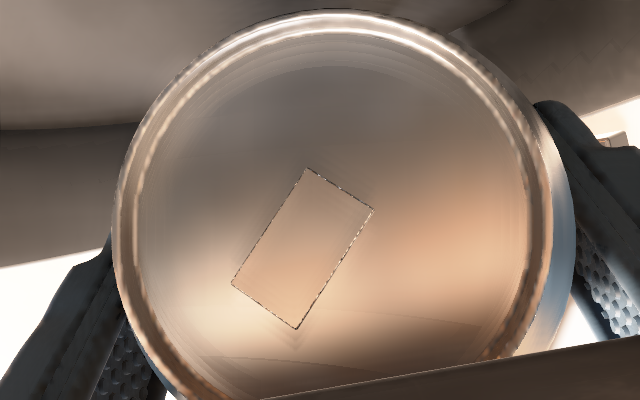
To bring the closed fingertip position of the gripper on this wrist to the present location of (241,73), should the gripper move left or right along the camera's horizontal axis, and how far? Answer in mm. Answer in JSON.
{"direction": "left", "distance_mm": 21}

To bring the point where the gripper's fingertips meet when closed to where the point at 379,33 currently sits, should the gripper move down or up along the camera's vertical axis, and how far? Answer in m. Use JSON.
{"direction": "up", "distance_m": 0.028}

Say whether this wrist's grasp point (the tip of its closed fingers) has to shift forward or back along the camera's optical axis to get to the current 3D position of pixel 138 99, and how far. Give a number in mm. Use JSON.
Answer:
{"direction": "forward", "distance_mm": 46}

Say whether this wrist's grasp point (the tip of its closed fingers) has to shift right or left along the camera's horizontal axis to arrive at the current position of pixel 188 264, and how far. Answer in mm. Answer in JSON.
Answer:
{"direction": "left", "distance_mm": 30}

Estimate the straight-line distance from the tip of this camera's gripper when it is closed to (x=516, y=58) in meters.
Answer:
0.097

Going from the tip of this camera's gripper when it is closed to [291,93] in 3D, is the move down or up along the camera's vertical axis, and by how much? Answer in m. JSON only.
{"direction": "up", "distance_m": 0.018}

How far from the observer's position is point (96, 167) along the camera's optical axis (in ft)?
0.714

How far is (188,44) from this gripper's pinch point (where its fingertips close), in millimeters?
63

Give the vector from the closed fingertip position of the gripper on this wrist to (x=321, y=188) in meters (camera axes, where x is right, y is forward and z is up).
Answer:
(-0.007, -0.056, 0.000)

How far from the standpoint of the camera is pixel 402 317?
9.3 centimetres

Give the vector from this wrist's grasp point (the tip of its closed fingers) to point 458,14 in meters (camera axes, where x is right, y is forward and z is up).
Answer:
(0.041, 0.045, 0.063)

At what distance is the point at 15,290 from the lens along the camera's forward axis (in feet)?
6.402

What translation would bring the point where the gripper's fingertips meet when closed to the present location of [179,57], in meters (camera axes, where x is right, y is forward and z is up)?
(-0.049, 0.018, 0.041)

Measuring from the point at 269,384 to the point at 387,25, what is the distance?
0.211 feet

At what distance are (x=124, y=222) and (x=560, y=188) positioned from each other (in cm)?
7.7

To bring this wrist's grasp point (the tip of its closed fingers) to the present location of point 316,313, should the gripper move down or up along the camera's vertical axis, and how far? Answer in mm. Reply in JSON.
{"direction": "down", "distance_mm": 20}

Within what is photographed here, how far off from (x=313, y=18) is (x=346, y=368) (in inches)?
2.38

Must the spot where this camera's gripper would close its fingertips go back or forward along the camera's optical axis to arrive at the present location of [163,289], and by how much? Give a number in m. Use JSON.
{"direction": "back", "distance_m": 0.054}

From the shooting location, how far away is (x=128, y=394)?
0.113 m

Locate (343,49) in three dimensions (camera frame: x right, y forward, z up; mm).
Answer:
(4, 102, 27)
